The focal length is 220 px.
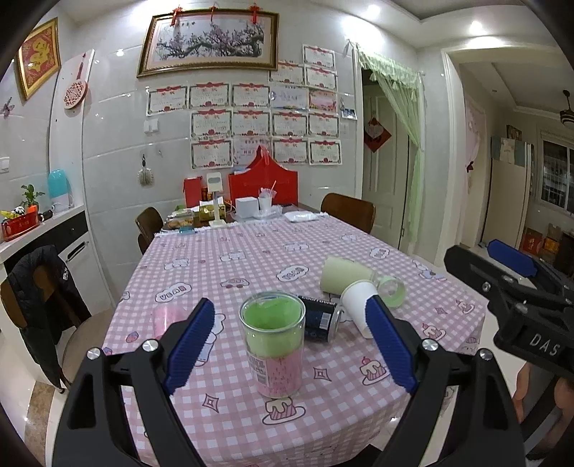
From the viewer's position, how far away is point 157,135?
111.9 centimetres

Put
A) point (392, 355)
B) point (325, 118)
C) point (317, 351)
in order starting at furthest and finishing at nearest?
point (325, 118) > point (317, 351) > point (392, 355)

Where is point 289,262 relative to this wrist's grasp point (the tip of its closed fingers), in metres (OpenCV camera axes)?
(0.002, 0.027, 0.495)

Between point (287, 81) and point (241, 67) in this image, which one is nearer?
point (241, 67)

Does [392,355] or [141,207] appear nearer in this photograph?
[392,355]

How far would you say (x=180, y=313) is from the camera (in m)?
0.333

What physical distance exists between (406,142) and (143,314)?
2612mm

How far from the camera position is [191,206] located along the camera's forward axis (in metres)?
1.212

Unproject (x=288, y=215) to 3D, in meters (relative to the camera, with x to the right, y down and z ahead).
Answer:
(0.002, -0.118, 1.040)

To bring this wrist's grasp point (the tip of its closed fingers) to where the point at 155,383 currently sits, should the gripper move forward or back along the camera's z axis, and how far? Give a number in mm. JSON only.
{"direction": "back", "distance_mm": 78}

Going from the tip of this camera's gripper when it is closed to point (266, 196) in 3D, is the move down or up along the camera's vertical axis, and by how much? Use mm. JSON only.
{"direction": "up", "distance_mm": 259}

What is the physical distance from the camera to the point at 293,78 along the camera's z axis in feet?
4.239

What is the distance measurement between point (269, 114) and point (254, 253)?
1.109 meters

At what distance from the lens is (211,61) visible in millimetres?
1043

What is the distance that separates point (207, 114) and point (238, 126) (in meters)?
0.231

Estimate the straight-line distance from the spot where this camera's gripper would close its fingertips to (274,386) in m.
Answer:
0.169

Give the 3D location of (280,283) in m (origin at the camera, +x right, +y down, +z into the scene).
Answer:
(-0.019, 0.102, 0.523)

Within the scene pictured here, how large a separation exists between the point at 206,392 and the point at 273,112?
5.079 feet

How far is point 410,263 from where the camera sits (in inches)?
23.61

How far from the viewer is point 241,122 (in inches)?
50.95

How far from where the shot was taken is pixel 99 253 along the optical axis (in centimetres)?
117.5

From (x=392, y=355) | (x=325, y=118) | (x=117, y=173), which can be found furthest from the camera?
(x=325, y=118)

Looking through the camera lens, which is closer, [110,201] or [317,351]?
[317,351]

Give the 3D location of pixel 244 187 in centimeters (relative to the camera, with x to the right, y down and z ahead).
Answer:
(-25.7, -31.0, 126.1)

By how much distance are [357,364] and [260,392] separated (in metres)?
0.151

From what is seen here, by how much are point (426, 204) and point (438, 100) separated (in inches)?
46.84

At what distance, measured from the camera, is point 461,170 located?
5.634ft
